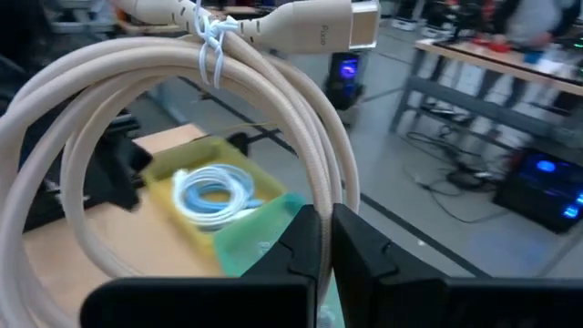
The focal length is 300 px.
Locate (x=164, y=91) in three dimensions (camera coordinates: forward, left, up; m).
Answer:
(2.635, 1.146, 0.669)

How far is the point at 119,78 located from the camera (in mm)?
92

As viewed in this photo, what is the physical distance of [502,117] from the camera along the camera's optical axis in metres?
2.189

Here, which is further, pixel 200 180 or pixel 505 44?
pixel 505 44

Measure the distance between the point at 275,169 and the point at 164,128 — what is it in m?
0.994

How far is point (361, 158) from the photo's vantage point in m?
2.436

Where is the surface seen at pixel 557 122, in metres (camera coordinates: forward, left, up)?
(2.033, -1.838, 0.304)

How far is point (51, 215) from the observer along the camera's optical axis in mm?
516

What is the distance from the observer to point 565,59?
2.071 metres

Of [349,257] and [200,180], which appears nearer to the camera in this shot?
[349,257]

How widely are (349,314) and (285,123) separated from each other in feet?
0.190

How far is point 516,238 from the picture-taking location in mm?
1882

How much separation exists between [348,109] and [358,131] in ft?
0.754

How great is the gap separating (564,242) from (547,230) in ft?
0.346

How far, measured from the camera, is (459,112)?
2.725 m

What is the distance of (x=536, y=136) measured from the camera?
6.664 feet

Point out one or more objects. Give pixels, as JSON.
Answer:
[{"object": "beige cable coil", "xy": [183, 119]}]
